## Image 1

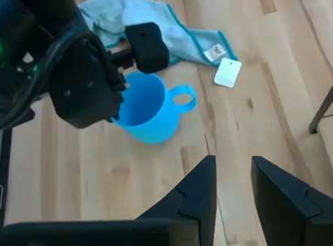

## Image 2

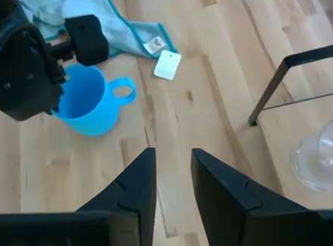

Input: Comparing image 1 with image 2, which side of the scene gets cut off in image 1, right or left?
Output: Right.
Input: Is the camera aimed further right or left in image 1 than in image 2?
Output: Left.
